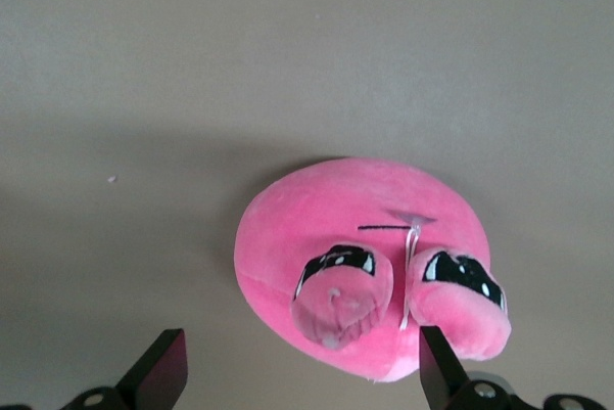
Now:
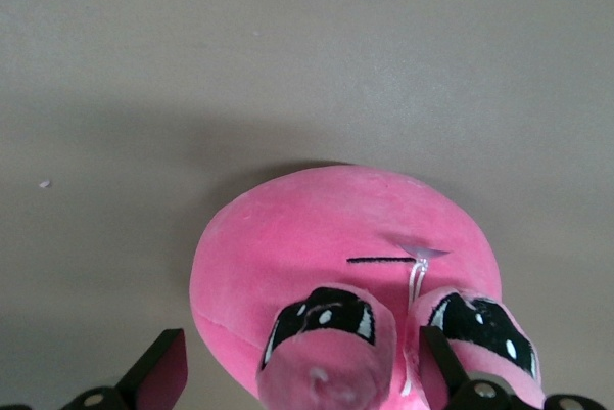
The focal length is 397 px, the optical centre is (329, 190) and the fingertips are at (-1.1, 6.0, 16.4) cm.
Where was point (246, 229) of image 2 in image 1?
[280, 207]
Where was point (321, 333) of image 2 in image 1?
[336, 268]
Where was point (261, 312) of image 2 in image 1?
[292, 268]
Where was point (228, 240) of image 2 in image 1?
[265, 216]
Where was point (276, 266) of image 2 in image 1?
[303, 233]
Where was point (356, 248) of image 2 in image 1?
[364, 219]
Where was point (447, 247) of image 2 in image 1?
[438, 218]
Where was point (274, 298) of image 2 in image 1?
[302, 256]
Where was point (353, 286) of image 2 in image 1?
[361, 244]
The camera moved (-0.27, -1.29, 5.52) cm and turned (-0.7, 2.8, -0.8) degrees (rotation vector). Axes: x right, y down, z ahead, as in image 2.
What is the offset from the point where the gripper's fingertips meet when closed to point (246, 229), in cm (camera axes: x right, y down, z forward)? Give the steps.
Match in image 1: (280, 207)
Lens distortion: small
Without the rotation = (280, 207) rotated by (0.7, -2.8, 0.8) degrees = (260, 201)
Shift in y = 201 - 229 = -28 px
Pixels from centre = 201 - 190 = 11 px
Depth = (focal length * move down - pixels from centre * move ahead) / shift = (397 * (-1.29) - 11 * 5.52) / (-28) = (-512.13 - 60.72) / (-28) = -572.85 / (-28) = 20.5 cm
Right of the camera = (x - centre x) * depth / focal length = (246 - 329) * 20.5 / 397 = -4.3 cm
Down from the camera = (y - centre y) * depth / focal length = (229 - 190) * 20.5 / 397 = 2.0 cm
From the fingertips = (right, down, depth) - fingertips = (-4.3, 2.0, 20.5) - (-1.1, 6.0, 16.4) = (-3.2, -4.0, 4.1) cm
Between the fingers? no
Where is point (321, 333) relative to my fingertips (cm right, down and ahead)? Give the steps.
Match in image 1: (336, 268)
Lens distortion: small
Without the rotation = (336, 268) rotated by (0.7, -2.8, 0.8) degrees = (316, 263)
Shift in y = 263 - 333 = -70 px
Pixels from centre = 263 - 190 = 73 px
Depth = (focal length * move down - pixels from centre * move ahead) / shift = (397 * (-1.29) - 73 * 5.52) / (-70) = (-512.13 - 402.96) / (-70) = -915.09 / (-70) = 13.1 cm
Right of the camera = (x - centre x) * depth / focal length = (321 - 329) * 13.1 / 397 = -0.3 cm
Down from the camera = (y - centre y) * depth / focal length = (333 - 190) * 13.1 / 397 = 4.7 cm
From the fingertips = (right, down, depth) - fingertips = (-0.3, 4.7, 13.1) - (-1.1, 6.0, 16.4) = (0.8, -1.3, -3.3) cm
Between the fingers? maybe
